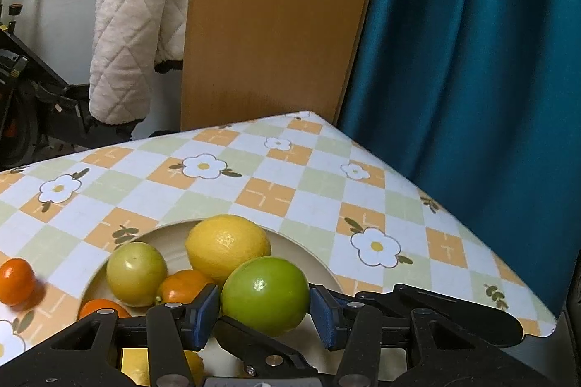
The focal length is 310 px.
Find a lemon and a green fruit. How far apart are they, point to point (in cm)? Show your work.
Lemon: at (223, 242), depth ≈ 21.2 cm
Green fruit: at (267, 292), depth ≈ 14.1 cm
Difference in the image plane ≈ 3.4 cm
Depth difference = 21.2 − 14.1 = 7.1 cm
Straight-line distance = √(difference in the image plane² + depth difference²) = √(3.4² + 7.1²) = 7.9 cm
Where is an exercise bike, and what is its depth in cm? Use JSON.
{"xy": [16, 103], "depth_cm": 77.9}
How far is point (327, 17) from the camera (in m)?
0.455
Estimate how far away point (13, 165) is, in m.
0.951
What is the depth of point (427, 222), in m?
0.352
